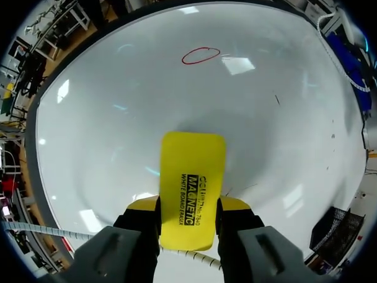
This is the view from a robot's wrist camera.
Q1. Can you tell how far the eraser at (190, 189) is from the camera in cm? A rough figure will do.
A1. 9

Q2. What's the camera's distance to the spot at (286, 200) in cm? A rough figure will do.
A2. 11

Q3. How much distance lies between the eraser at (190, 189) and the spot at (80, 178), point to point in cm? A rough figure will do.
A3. 15

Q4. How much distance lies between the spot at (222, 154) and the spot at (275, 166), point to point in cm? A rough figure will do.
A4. 7

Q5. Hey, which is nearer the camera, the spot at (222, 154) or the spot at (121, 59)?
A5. spot at (222, 154)

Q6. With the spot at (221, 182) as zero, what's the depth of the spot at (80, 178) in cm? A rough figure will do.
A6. 3

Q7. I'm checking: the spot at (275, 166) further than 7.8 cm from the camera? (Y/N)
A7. Y

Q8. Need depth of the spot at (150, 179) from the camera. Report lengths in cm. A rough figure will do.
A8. 12

